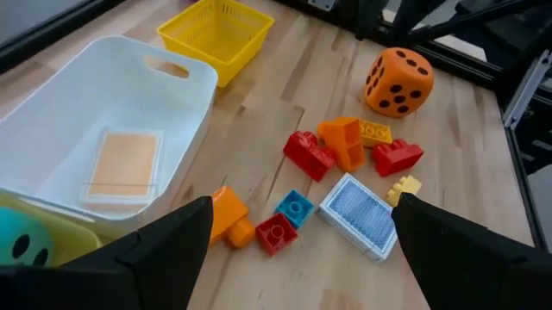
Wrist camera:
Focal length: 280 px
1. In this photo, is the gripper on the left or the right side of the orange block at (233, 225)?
right
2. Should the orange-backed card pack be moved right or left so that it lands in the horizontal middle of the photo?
right
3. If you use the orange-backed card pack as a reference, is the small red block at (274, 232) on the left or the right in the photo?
right
